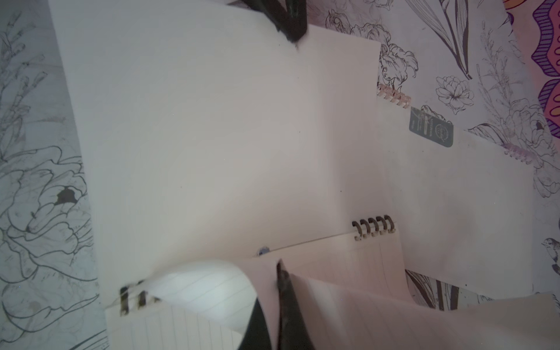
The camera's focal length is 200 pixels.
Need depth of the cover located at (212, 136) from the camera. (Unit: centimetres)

I'd say 16.1 cm.

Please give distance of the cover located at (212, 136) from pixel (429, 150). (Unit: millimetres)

Straight line: 257 mm.

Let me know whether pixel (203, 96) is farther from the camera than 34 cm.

Nope

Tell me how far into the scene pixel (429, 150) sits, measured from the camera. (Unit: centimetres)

I'd estimate 24.4 cm.

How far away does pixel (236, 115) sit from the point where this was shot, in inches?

About 6.6 in from the camera.

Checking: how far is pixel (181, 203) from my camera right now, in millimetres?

Roughly 160 mm from the viewpoint.

